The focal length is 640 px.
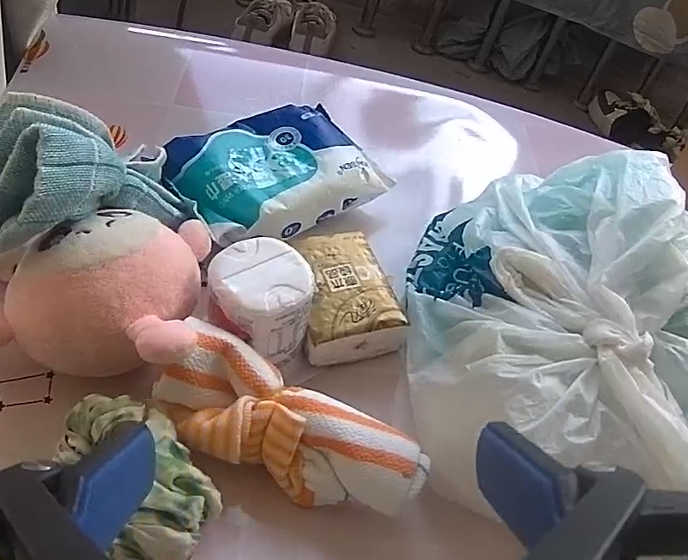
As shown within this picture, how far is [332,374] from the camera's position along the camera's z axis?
0.34 m

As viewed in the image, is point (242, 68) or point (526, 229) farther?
point (242, 68)

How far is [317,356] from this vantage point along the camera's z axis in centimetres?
33.1

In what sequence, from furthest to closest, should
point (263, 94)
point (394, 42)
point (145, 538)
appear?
1. point (394, 42)
2. point (263, 94)
3. point (145, 538)

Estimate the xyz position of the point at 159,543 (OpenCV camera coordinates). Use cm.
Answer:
(-6.8, 9.9, 21.8)

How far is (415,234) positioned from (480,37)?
4.092 ft

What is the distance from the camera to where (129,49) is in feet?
1.64

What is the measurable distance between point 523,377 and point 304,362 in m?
0.12

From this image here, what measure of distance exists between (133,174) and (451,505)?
0.23 m

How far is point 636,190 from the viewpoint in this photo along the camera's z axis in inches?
13.06

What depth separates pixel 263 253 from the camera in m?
0.31

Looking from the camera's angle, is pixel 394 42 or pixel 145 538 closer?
pixel 145 538

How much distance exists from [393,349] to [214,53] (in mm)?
319

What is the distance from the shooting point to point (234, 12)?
141.9 centimetres

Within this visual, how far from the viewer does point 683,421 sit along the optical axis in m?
0.27

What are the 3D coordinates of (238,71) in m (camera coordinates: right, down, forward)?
(-0.087, -0.174, 0.510)

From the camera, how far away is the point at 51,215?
256 mm

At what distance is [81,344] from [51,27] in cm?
37.5

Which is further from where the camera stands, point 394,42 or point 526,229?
point 394,42

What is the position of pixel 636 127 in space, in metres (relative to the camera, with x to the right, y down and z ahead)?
(0.726, -0.374, 1.431)

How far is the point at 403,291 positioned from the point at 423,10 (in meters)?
1.32

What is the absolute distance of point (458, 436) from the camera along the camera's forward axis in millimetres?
279

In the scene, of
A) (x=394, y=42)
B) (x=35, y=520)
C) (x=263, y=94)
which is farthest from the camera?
(x=394, y=42)
